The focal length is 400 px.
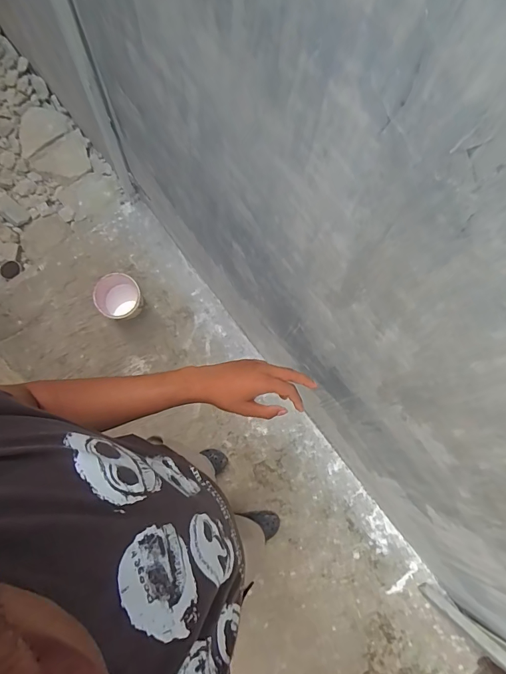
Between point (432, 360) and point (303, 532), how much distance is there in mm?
1099

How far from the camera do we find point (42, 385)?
20.12 inches

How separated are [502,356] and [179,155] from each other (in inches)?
33.44

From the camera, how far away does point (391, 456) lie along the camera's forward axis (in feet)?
3.415

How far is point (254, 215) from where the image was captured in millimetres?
841

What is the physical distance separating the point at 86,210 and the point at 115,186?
15.8cm

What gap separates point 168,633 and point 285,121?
60.9cm

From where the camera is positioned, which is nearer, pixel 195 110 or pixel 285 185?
pixel 285 185

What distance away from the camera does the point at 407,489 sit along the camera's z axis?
1.090 m

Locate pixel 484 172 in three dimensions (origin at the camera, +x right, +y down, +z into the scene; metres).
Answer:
(0.210, -0.149, 0.385)

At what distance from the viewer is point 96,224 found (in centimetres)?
158.3

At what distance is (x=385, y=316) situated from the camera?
666 mm

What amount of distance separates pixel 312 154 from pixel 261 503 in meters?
1.271

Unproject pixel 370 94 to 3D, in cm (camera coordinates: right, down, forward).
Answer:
(12.2, -25.2, 43.9)

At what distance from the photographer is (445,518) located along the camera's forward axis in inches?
38.60

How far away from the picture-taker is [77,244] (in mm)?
1559

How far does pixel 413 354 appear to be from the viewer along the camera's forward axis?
0.664m

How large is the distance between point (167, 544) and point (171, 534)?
0.039ft

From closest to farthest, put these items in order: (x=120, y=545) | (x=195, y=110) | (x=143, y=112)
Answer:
1. (x=120, y=545)
2. (x=195, y=110)
3. (x=143, y=112)

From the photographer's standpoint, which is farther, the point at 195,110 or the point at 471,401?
the point at 195,110

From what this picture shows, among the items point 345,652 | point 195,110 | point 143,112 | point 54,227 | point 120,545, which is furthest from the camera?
point 54,227

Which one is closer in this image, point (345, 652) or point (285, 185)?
point (285, 185)

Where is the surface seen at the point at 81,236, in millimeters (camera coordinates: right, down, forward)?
(-690, -398, 1596)
